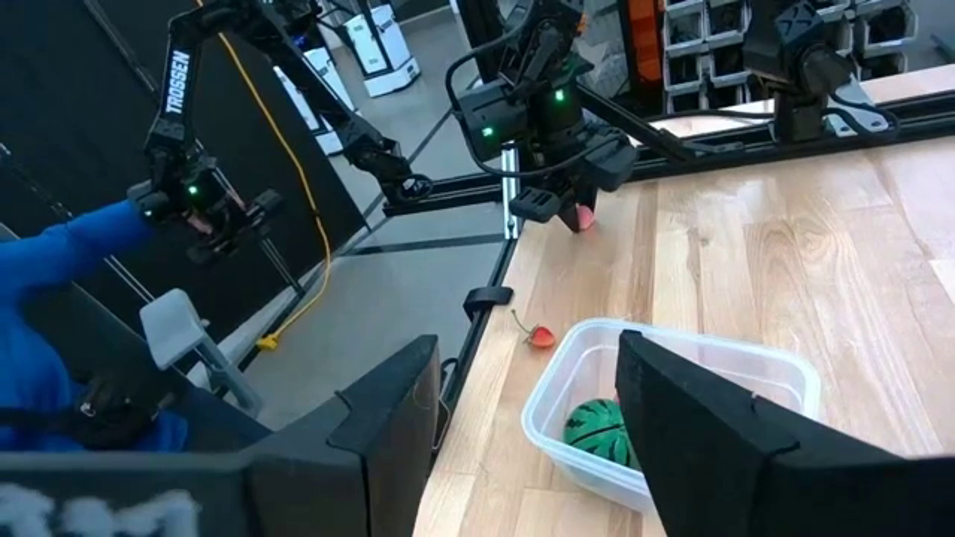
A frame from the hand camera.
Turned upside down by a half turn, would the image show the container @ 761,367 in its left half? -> Yes.
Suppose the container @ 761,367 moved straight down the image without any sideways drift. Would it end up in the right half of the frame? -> Yes.
